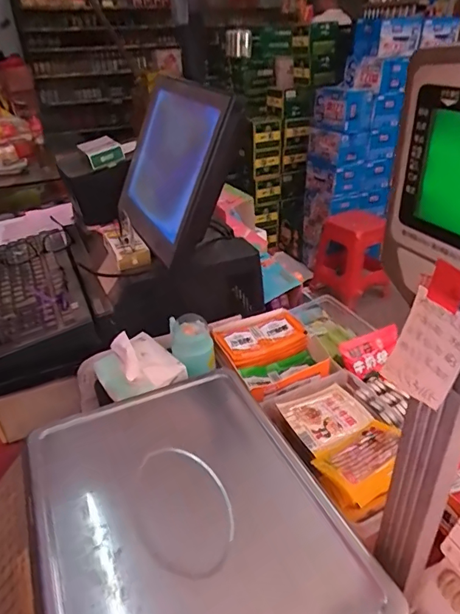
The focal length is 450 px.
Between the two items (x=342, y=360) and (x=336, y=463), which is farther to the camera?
(x=342, y=360)

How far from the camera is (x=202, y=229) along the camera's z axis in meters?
0.642

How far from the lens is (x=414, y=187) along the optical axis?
0.269 metres

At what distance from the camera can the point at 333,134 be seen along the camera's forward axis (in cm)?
255.1

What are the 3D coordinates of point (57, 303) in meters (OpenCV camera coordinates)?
(-0.251, -0.005, 0.661)

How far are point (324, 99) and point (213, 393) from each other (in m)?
2.461

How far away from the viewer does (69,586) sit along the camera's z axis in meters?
0.365

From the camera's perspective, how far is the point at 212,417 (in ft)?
1.820

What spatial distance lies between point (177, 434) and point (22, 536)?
0.183m

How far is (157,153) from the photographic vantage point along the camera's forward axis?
806 millimetres

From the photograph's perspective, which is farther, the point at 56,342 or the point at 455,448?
the point at 56,342

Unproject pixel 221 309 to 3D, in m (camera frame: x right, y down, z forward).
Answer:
(-0.014, 0.005, 0.749)

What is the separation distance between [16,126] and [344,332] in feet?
7.714

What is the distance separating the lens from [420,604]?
1.498 ft

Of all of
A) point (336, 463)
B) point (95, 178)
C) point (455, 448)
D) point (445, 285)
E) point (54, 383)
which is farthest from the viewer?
point (95, 178)

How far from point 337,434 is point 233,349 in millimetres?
205

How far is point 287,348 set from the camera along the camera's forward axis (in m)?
0.720

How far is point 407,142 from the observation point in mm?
263

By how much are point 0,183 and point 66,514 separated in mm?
2014

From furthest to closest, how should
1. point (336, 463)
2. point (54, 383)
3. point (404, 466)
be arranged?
point (54, 383)
point (336, 463)
point (404, 466)

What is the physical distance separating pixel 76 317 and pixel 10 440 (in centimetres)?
22.9

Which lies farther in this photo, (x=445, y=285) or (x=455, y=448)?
(x=455, y=448)

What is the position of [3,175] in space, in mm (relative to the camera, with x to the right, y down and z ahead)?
(-1037, -603, 2078)
